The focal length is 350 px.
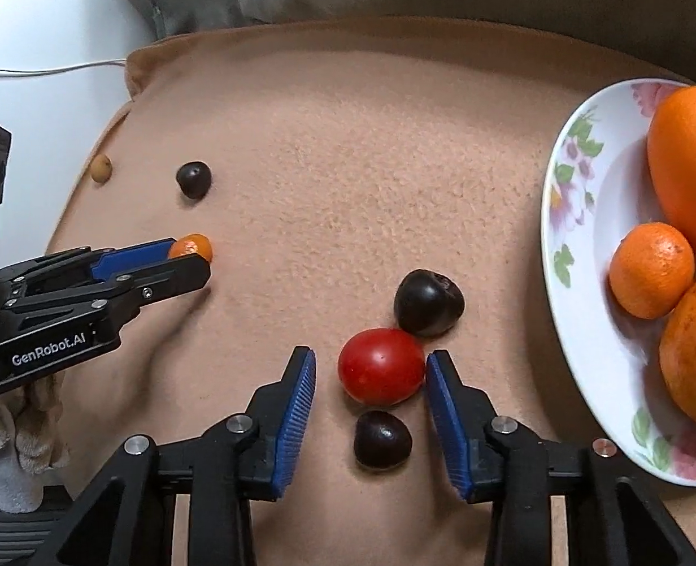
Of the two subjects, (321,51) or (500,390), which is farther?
(321,51)

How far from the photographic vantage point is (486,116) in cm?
15.3

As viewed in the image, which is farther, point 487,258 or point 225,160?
point 225,160

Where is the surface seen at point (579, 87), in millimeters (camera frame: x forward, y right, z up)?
(135, 124, 105)

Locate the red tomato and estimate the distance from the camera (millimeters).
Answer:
[381,365], 116 millimeters

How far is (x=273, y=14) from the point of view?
0.698ft

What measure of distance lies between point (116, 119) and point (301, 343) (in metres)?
0.35

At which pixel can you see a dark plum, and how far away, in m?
[428,302], 0.121 m

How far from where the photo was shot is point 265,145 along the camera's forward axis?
0.661ft

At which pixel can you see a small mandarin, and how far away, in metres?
(651,270), 0.082 metres

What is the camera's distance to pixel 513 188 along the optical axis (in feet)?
0.46

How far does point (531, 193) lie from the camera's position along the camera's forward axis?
13.6 centimetres

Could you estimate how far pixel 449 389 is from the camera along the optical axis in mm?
93

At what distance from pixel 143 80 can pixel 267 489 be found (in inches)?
16.51

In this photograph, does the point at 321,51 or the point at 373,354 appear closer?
the point at 373,354

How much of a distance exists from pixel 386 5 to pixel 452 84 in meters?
0.07

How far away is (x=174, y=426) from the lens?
0.17m

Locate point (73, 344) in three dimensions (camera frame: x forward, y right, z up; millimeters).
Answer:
(98, -102, -24)

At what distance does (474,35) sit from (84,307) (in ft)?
0.80

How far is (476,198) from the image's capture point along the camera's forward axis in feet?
0.47

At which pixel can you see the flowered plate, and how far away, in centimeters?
(579, 229), 10.6 centimeters
